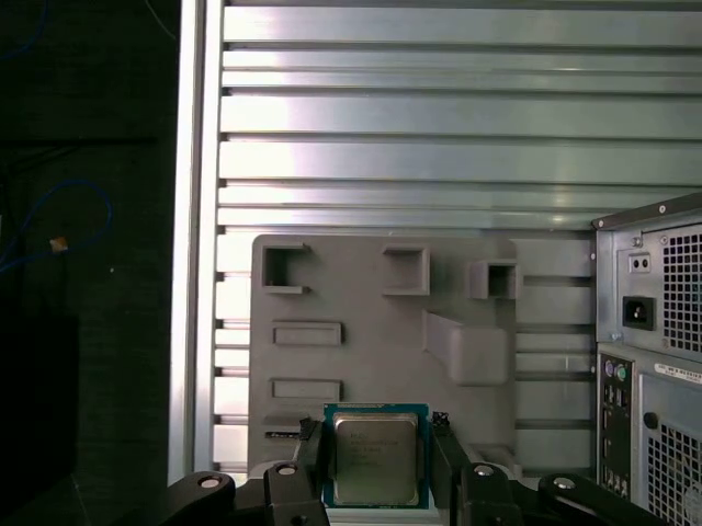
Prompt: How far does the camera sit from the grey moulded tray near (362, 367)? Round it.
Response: 36 cm

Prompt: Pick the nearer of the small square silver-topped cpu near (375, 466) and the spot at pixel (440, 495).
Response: the spot at pixel (440, 495)

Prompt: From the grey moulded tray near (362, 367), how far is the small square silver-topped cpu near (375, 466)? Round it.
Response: 21 cm

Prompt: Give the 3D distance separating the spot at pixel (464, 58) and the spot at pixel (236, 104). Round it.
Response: 20 cm

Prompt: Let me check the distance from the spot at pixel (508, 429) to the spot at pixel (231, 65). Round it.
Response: 39 cm

